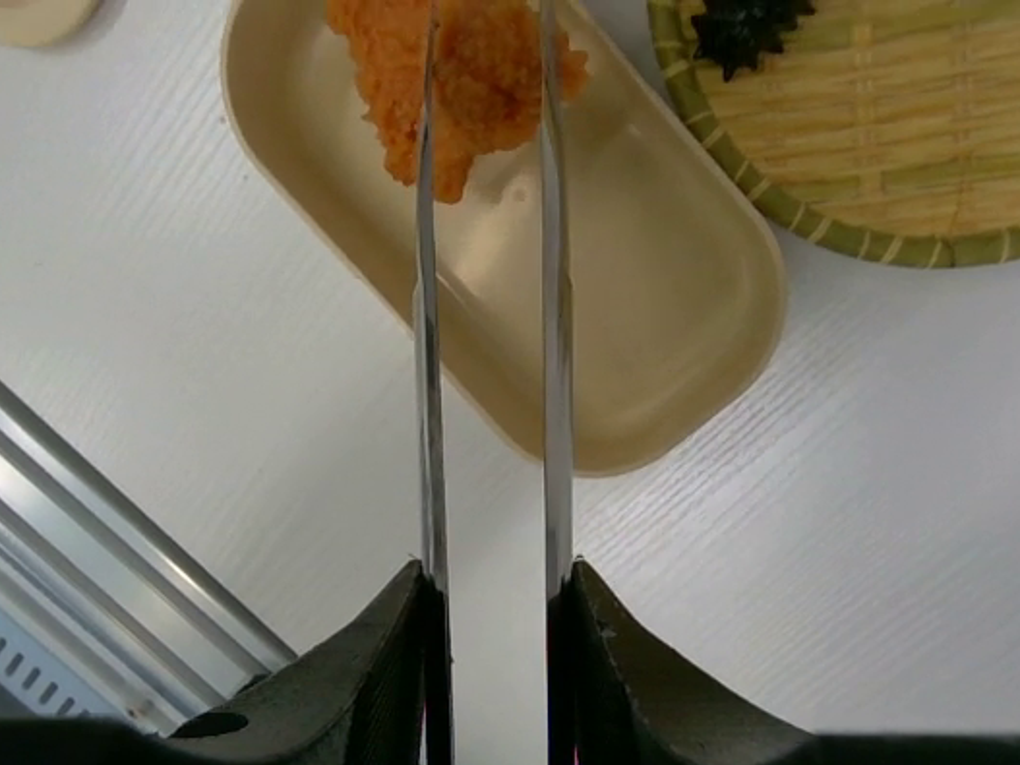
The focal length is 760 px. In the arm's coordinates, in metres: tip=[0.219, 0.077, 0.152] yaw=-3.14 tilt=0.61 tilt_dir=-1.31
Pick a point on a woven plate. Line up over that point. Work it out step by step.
Woven plate: at (928, 134)
Spot straight below the gripper: (563, 434)
Error right in the picture ≈ 0.105 m
Error up in the picture ≈ 0.097 m
Picture right, in the arm's axes = (cos(yaw), sin(yaw)) = (cos(-3.14), sin(-3.14)) = (-1.000, -0.002)
Picture up, in the arm's axes = (-sin(yaw), cos(yaw)) = (0.002, -1.000)
Move = error right × picture right + error up × picture up = 0.105 × (-1.000, -0.002) + 0.097 × (0.002, -1.000) = (-0.105, -0.097) m
New position = tip + move = (0.219, 0.077) + (-0.105, -0.097) = (0.114, -0.020) m
Distance to move = √((-0.105)² + (-0.097)²) = 0.143 m
Already lined up (within 0.02 m)? 0.143 ≥ 0.02, so no
